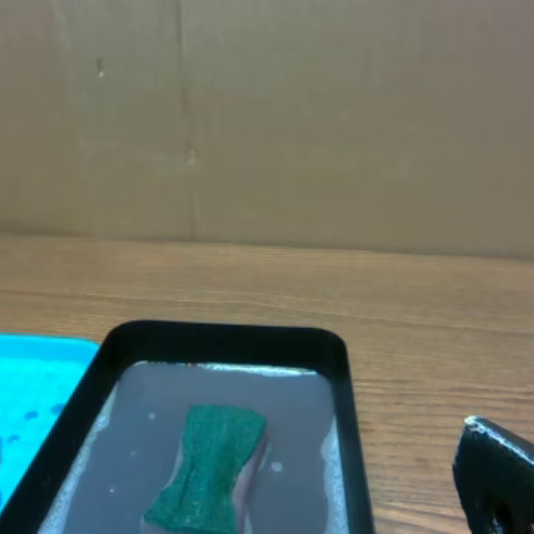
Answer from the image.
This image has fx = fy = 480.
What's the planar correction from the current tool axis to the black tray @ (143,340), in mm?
Move the gripper 69 mm to the left and 154 mm down.
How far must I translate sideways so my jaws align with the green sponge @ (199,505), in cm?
It comes to 1.4 cm to the left.
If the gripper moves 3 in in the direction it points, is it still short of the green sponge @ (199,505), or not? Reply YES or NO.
YES
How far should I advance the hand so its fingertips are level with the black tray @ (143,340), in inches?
Approximately 10.6 in.
